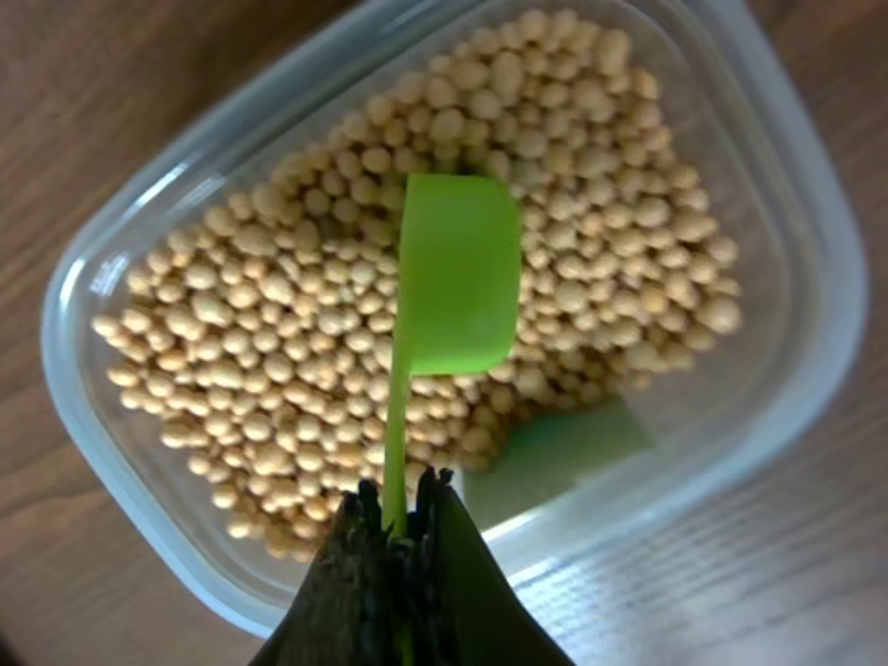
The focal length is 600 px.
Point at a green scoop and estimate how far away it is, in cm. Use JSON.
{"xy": [456, 278], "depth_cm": 11.6}
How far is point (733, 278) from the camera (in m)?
0.133
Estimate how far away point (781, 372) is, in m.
0.118
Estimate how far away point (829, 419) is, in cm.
18.7
